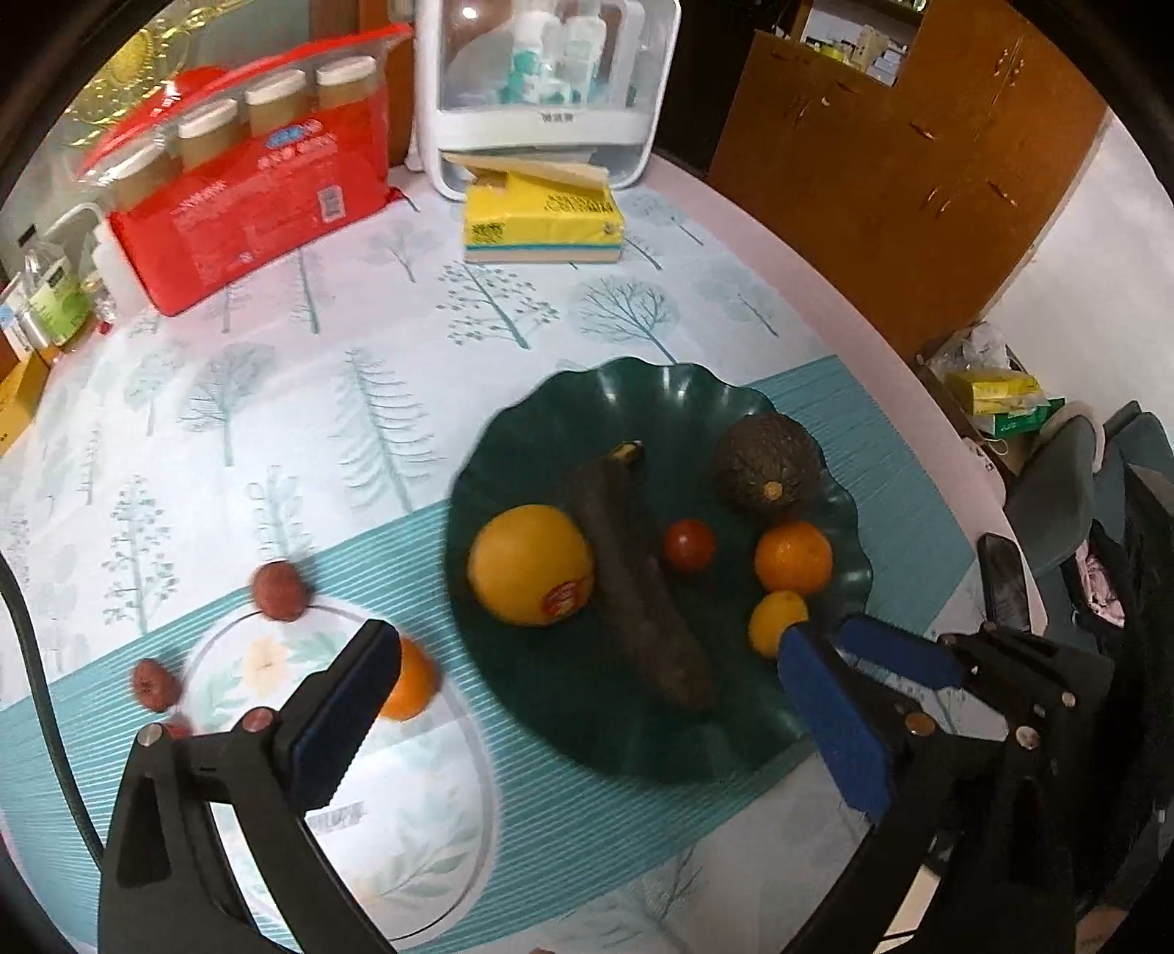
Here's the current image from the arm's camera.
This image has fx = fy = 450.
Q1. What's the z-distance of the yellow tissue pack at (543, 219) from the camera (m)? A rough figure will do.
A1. 0.31 m

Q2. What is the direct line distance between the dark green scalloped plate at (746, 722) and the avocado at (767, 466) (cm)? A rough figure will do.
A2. 13 cm

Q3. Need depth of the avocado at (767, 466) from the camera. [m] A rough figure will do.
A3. 0.21 m

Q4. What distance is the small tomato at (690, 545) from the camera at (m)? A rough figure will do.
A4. 0.21 m

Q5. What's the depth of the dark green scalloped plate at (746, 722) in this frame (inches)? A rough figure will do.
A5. 8 in

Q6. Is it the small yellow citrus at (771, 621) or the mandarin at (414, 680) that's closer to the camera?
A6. The mandarin

